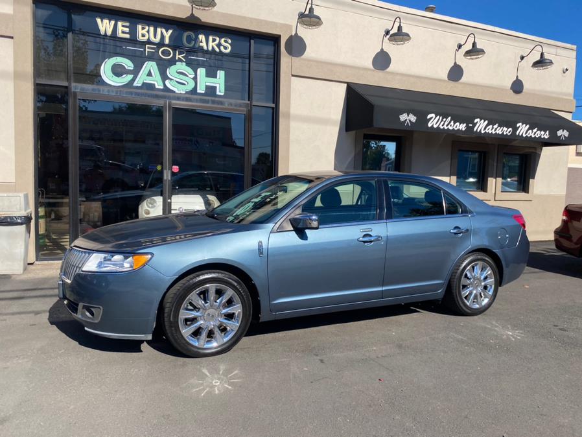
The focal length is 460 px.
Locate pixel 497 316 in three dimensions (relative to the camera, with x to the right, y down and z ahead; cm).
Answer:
(240, 113, 529)

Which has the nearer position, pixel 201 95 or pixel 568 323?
pixel 568 323

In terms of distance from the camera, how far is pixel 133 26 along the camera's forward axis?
25.9 feet

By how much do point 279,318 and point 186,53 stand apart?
5.90 meters

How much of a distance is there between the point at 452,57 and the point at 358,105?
3.08 meters

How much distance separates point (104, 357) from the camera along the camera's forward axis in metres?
3.89

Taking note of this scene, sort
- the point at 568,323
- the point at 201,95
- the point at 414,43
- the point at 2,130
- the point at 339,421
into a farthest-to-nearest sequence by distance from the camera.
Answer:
the point at 414,43, the point at 201,95, the point at 2,130, the point at 568,323, the point at 339,421

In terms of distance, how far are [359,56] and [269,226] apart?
653cm

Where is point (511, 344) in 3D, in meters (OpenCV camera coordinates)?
(2.13, 1.22, 4.41)

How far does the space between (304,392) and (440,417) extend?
3.13 feet

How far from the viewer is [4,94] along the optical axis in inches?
278

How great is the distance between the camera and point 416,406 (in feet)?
10.5

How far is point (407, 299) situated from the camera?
15.8 ft

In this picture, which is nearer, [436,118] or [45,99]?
[45,99]

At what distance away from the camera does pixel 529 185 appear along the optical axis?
37.9ft

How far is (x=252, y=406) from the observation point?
3.16 m

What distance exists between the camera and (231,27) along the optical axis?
838 cm

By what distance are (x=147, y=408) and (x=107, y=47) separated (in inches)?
259

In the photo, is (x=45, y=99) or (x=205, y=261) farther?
(x=45, y=99)

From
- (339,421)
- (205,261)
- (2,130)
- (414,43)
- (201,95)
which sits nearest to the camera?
(339,421)

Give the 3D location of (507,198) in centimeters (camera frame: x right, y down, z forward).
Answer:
(534, -50, 1122)

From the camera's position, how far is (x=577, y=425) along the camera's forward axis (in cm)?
304

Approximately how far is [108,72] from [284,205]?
5.12 m
